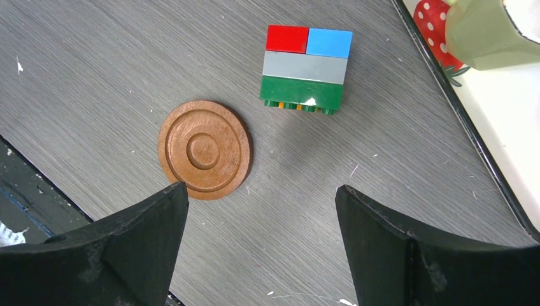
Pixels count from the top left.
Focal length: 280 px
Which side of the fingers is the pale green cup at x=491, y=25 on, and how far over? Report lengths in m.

right 0.129 meters

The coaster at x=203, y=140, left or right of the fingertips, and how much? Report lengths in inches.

left 2.6 inches

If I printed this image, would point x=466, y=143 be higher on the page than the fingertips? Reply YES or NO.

YES

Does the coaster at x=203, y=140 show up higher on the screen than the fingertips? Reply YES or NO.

YES

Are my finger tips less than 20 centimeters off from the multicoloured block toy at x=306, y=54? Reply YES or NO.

YES

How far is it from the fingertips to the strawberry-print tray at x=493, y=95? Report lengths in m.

0.229 meters

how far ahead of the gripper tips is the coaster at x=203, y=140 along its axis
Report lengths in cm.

12.4 centimeters

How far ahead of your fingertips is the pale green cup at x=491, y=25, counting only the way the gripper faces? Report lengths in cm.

7.1 centimeters

